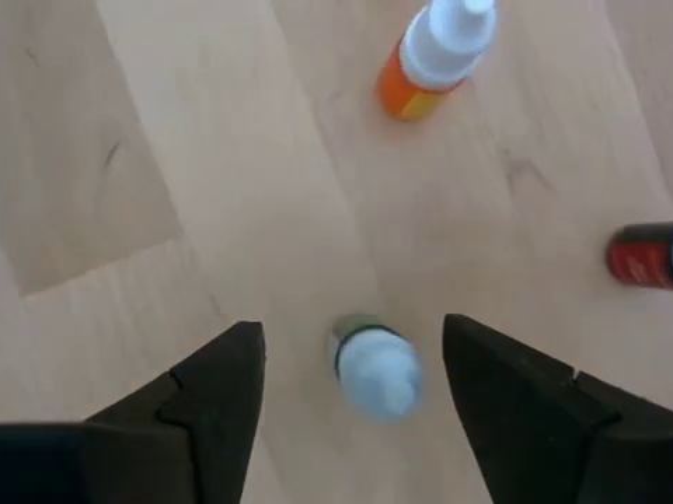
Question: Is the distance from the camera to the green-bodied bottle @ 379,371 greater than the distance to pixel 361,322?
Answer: no

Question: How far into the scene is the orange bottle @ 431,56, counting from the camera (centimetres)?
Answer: 10.1 centimetres from the camera.

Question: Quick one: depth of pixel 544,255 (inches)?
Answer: Pixel 544,255 sits about 5.7 inches away.

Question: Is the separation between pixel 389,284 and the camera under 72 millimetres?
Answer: no

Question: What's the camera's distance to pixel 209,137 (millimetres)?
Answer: 134 millimetres from the camera.

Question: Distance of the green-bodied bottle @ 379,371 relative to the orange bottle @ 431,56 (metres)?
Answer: 0.070 metres or so.

